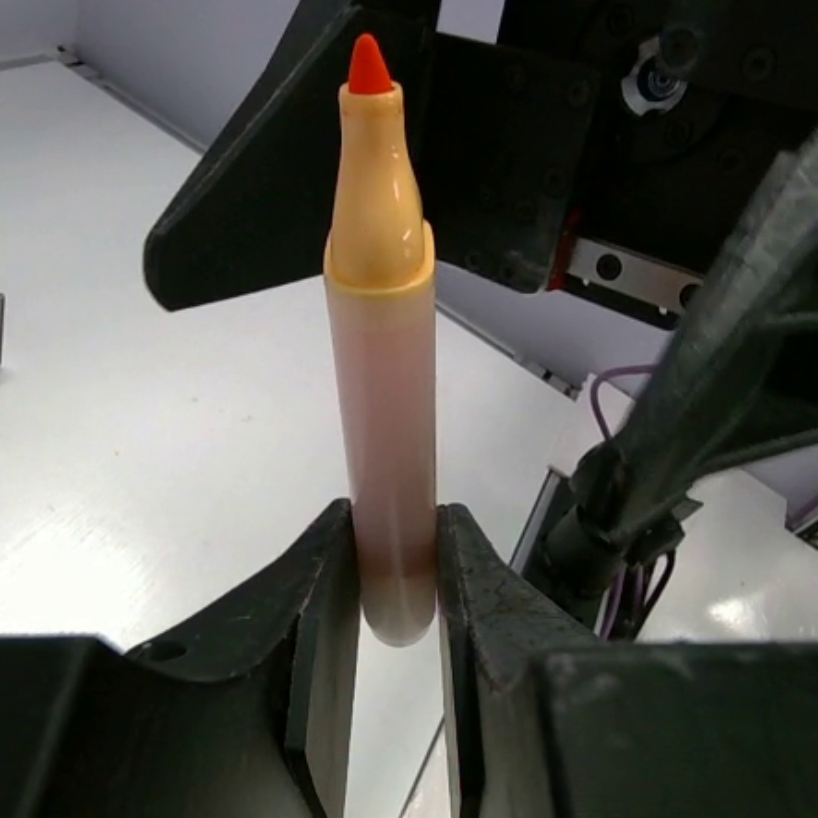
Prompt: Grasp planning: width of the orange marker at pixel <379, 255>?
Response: 0.6 inches

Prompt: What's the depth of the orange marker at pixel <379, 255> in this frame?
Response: 3.5 inches

